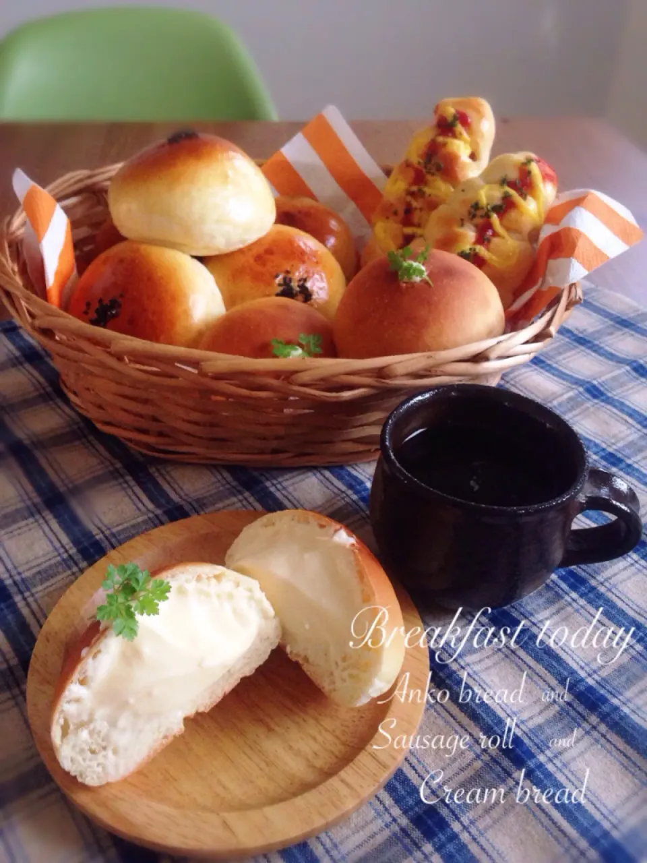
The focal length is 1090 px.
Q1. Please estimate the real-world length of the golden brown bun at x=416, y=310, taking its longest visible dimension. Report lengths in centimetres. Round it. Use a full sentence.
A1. The longest visible dimension of the golden brown bun at x=416, y=310 is 7 cm.

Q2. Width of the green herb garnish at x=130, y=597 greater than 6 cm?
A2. no

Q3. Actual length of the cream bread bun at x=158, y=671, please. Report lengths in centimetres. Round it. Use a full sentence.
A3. Based on the photo, the length of the cream bread bun at x=158, y=671 is estimated at 9 cm.

